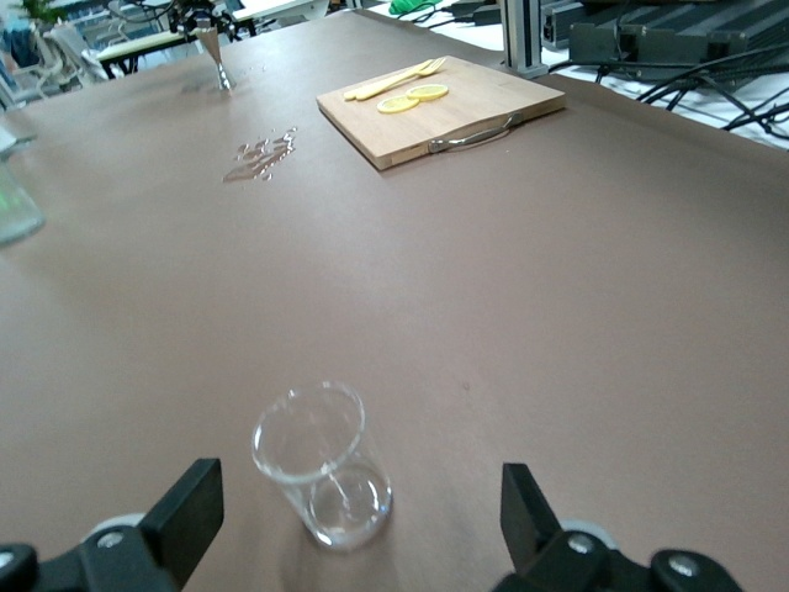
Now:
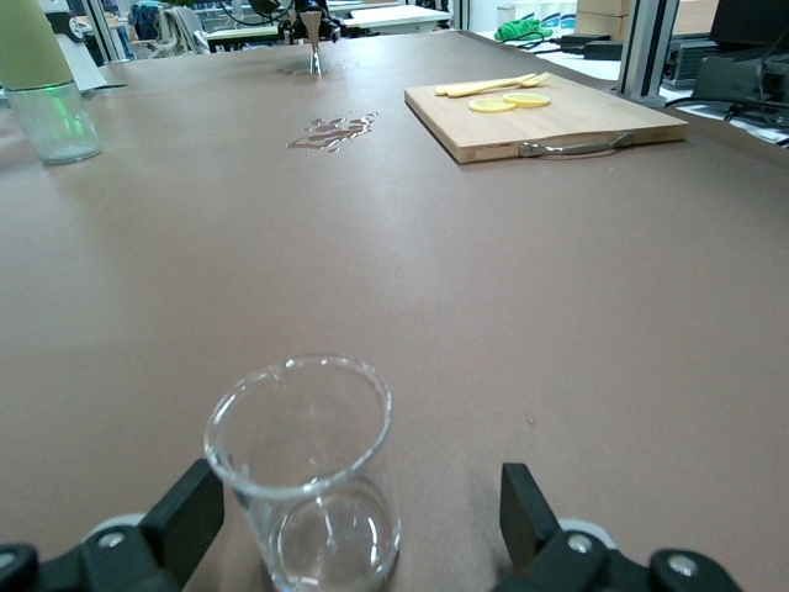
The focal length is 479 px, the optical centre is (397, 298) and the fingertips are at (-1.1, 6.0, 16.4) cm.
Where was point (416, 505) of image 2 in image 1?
[397, 464]
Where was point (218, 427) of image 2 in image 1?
[258, 448]
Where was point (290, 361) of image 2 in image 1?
[291, 393]
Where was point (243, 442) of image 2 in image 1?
[269, 451]
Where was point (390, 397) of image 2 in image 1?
[362, 403]
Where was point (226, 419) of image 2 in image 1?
[261, 442]
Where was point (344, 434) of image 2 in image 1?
[338, 429]
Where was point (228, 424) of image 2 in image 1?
[263, 444]
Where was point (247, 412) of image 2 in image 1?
[271, 432]
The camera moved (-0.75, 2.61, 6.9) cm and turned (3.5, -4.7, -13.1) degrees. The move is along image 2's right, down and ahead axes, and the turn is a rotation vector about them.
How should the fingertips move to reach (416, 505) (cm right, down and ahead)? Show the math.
Match in image 1: (397, 464)
Lens distortion: small
With the camera's turn undone = (397, 464) rotated by (-3.5, 4.7, 13.1) degrees = (395, 497)
Disparity in x = 395 - 416 = -21 px
Pixels from centre = 395 - 397 = -2 px
Depth = (focal length · move right - pixels from centre · move ahead) / disparity = (479 · (-0.75) - (-2) · 6.9) / (-21) = (-359.25 - (-13.8)) / (-21) = -345.45 / (-21) = 16.4 cm
Right of the camera = (x - centre x) · depth / focal length = (416 - 397) · 16.4 / 479 = 0.7 cm
Down from the camera = (y - centre y) · depth / focal length = (505 - 298) · 16.4 / 479 = 7.1 cm
From the fingertips = (right, down, depth) - fingertips = (0.7, 7.1, 16.4) - (-1.1, 6.0, 16.4) = (1.8, 1.1, 0.0) cm
Between the fingers? maybe
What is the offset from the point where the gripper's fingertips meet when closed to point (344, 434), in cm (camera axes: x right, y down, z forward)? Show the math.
Match in image 1: (338, 429)
Lens distortion: small, but the parallax is too slight for a reliable depth
Depth by eye ≈ 18.8 cm
Right of the camera = (x - centre x) · depth / focal length = (344 - 397) · 18.8 / 479 = -2.1 cm
Down from the camera = (y - centre y) · depth / focal length = (434 - 298) · 18.8 / 479 = 5.3 cm
From the fingertips = (right, down, depth) - fingertips = (-2.1, 5.3, 18.8) - (-1.1, 6.0, 16.4) = (-1.0, -0.7, 2.4) cm
Between the fingers? no
